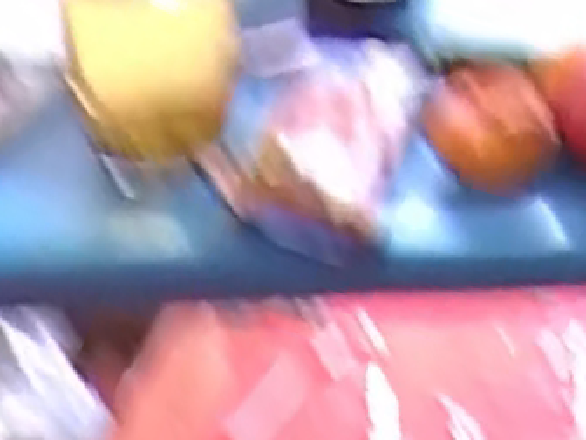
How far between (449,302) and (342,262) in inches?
25.04

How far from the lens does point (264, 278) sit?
1.808 ft

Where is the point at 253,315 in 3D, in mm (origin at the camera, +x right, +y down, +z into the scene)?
(-36, 92, 1253)

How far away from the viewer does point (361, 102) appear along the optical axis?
629mm

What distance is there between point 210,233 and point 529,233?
0.450 feet

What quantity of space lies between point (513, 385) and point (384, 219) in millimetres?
630

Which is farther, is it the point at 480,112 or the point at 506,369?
the point at 506,369

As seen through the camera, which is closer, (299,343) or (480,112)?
(480,112)

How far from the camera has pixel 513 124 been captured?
22.10 inches

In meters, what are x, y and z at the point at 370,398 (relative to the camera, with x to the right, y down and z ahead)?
(0.074, 0.171, 1.216)

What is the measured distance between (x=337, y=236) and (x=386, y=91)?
14.5 cm

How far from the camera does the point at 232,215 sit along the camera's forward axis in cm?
55.4

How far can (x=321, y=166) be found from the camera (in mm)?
564

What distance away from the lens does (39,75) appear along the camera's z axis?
68.5cm

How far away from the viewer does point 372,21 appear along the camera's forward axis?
69.7 centimetres

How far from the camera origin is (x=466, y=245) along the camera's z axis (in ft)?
1.83

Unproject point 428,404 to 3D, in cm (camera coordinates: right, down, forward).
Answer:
(12.4, 17.1, 117.5)

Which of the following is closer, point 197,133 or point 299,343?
point 197,133

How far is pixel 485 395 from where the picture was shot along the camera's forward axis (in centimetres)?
116.9

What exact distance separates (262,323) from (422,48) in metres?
0.63

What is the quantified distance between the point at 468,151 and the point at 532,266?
0.06 meters
